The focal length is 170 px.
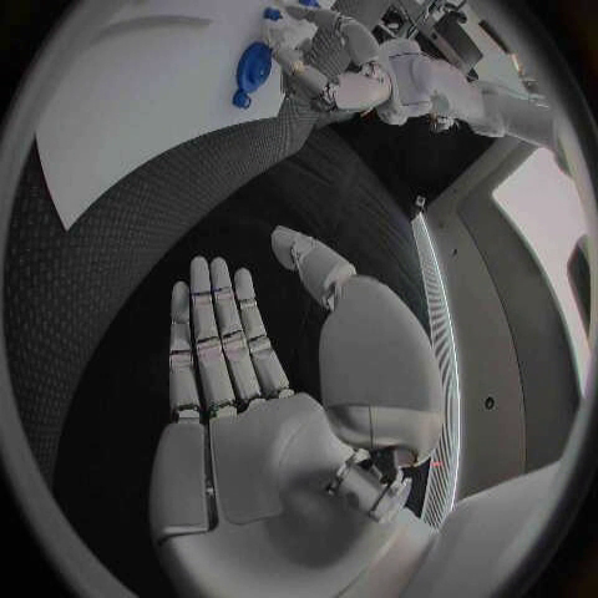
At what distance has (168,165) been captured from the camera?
5.80 inches
